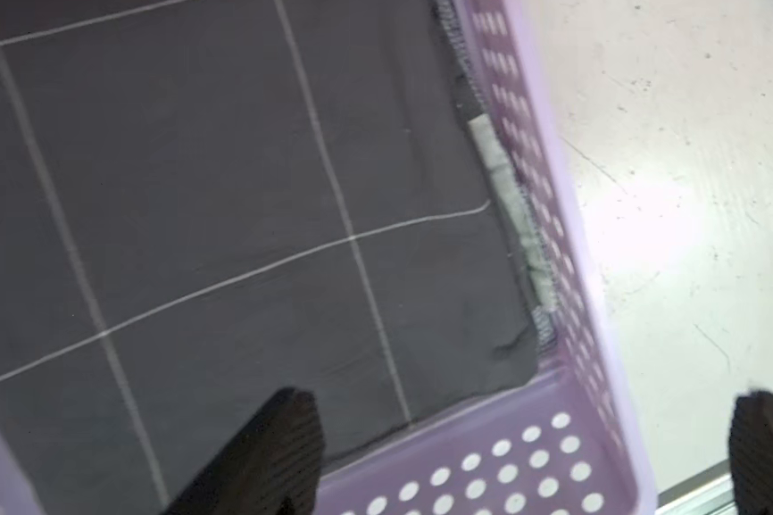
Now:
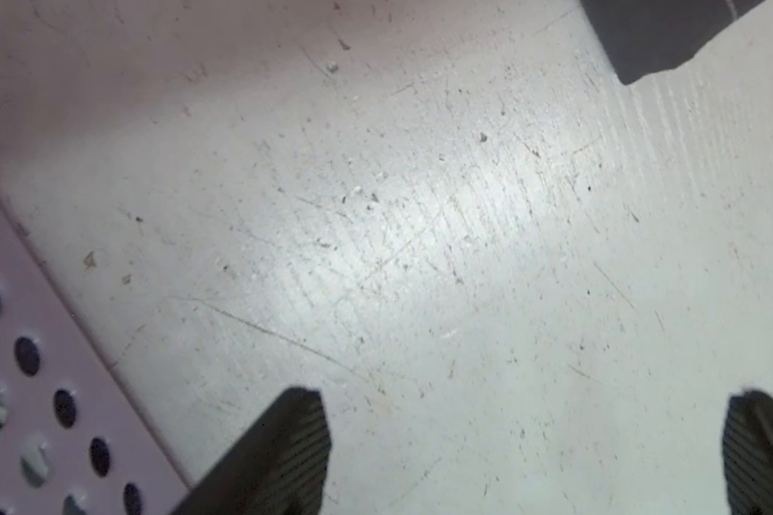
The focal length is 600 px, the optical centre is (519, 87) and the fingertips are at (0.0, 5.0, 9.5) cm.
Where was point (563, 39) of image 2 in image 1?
[755, 0]
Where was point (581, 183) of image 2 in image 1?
[758, 91]
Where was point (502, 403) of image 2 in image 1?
[704, 229]
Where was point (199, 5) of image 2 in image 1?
out of view
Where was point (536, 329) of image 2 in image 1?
[727, 187]
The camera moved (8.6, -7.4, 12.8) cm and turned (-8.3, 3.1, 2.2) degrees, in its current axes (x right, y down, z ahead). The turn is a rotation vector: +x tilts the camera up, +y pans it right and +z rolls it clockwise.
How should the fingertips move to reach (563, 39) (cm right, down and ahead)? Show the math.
Same point in image 1: (755, 0)
Lens distortion: small
With the camera's turn undone = (755, 0) rotated by (8.3, -3.1, -2.2) degrees = (720, -97)
Parallax in x = 720 − 563 = 157 px
Pixels from centre = 720 − 519 = 201 px
Depth = (focal length × move right − pixels from centre × move ahead) / parallax = (600 × 8.6 − 201 × 12.8) / 157 = (5160 − 2572.8) / 157 = 2587.2 / 157 = 16.5 cm
Right of the camera = (x − centre x) × depth / focal length = (563 − 519) × 16.5 / 600 = 1.2 cm
Down from the camera = (y − centre y) × depth / focal length = (39 − 87) × 16.5 / 600 = -1.3 cm
From the fingertips = (right, down, depth) − fingertips = (1.2, -1.3, 16.5) − (0.0, 5.0, 9.5) = (1.2, -6.3, 7.0) cm
Is that point where the fingertips would close? no
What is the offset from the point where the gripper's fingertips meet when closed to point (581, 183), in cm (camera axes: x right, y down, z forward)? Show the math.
Same point in image 1: (758, 91)
Lens distortion: small
With the camera's turn undone = (758, 91) rotated by (8.3, -3.1, -2.2) degrees = (722, -4)
Parallax in y = -4 − 183 = -187 px
Pixels from centre = -4 − 87 = -91 px
Depth = (focal length × move down − pixels from centre × move ahead) / parallax = (600 × (-7.4) − (-91) × 12.8) / (-187) = (-4440 − (-1164.8)) / (-187) = -3275.2 / (-187) = 17.5 cm
Right of the camera ≈ 1.8 cm
Down from the camera ≈ 2.6 cm
From the fingertips = (right, down, depth) − fingertips = (1.8, 2.6, 17.5) − (0.0, 5.0, 9.5) = (1.8, -2.4, 8.0) cm
Is that point where the fingertips would close? no
